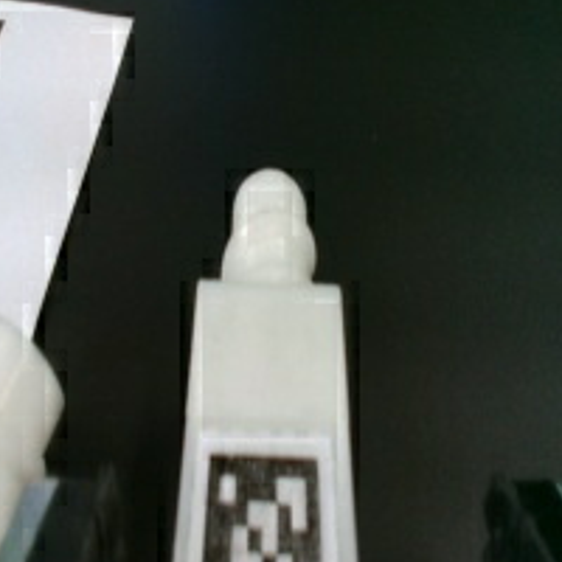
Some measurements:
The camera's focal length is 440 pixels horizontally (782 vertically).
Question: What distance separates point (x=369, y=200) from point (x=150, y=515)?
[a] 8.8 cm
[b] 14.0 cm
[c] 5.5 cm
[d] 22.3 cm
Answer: [a] 8.8 cm

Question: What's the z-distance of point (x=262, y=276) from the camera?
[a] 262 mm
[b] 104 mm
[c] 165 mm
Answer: [b] 104 mm

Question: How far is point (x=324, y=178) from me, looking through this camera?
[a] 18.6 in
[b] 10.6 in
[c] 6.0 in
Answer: [c] 6.0 in

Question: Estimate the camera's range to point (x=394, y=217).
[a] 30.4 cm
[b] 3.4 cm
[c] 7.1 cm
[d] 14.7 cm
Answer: [d] 14.7 cm

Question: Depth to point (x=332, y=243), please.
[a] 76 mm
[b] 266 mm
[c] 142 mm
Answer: [c] 142 mm

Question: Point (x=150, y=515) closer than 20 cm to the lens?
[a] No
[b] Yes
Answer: [b] Yes

